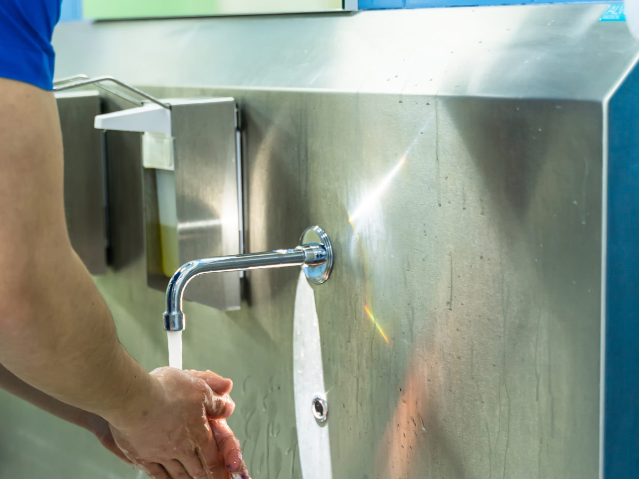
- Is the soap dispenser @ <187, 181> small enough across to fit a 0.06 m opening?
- No.
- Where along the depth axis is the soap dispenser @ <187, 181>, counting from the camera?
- 2.08 m.
